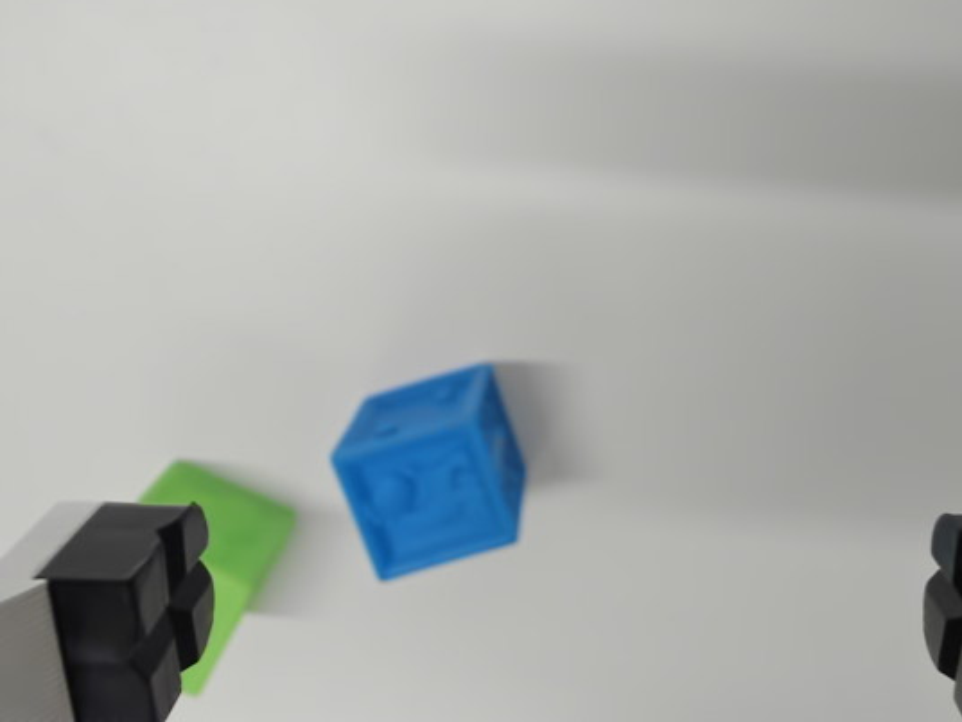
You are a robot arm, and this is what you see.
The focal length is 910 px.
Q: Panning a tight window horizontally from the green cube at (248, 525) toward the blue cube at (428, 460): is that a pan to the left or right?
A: right
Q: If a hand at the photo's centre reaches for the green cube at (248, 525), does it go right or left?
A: left
